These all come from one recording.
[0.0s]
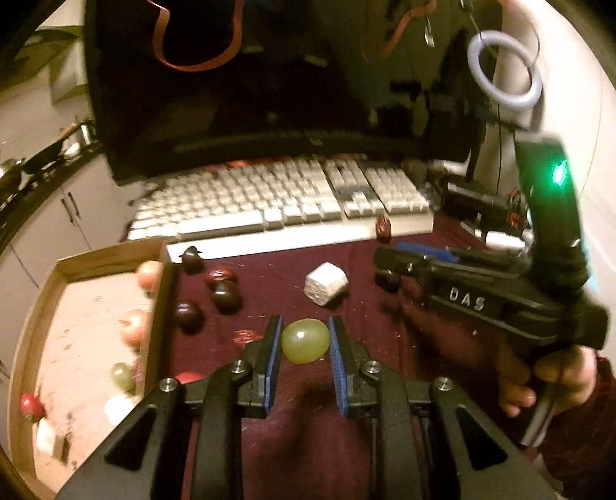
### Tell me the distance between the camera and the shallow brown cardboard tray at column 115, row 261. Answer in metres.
0.217

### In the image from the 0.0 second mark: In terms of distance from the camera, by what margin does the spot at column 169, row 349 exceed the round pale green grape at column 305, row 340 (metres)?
0.064

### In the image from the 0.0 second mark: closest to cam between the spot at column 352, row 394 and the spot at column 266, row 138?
spot at column 352, row 394

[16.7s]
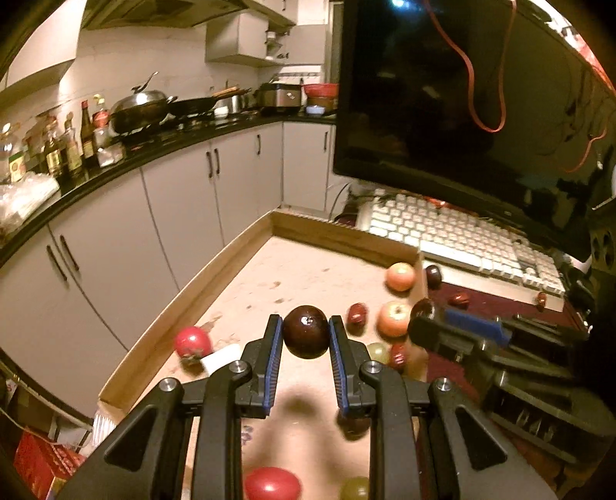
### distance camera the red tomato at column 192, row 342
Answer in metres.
0.157

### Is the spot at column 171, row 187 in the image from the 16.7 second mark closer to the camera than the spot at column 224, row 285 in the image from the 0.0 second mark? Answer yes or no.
No

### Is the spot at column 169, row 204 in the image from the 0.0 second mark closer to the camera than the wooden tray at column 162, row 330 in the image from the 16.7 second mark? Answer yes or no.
No

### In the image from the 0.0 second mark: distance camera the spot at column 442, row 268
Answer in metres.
0.118

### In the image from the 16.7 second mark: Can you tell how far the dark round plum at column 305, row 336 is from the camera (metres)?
0.104

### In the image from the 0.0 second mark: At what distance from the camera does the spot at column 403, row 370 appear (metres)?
0.162

